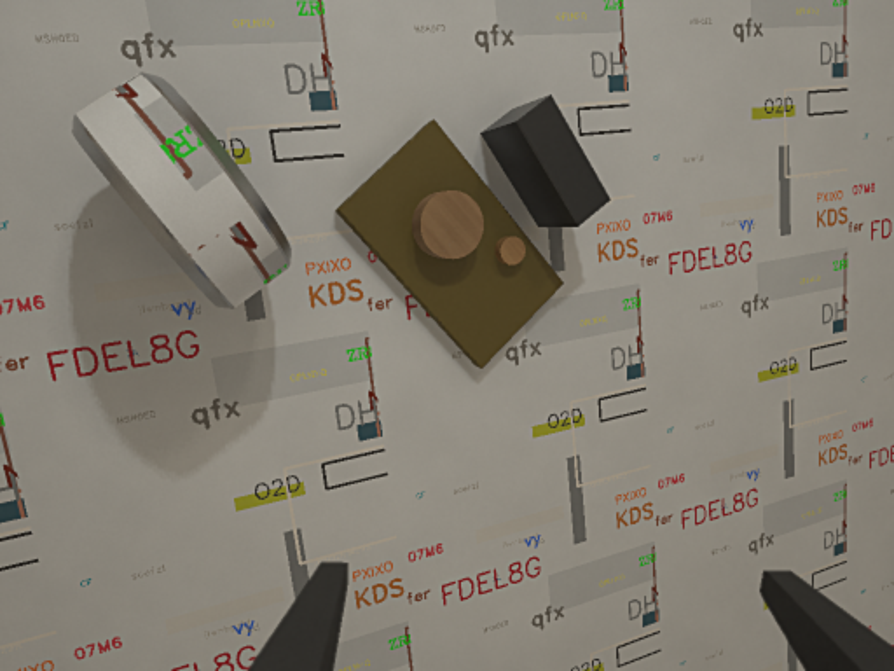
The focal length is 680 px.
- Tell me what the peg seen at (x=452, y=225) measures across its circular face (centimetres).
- 3 centimetres
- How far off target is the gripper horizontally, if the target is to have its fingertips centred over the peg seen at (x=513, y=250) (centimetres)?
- 11 centimetres
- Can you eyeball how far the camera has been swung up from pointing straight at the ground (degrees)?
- 22°
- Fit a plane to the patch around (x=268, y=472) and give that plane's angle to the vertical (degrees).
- 90°
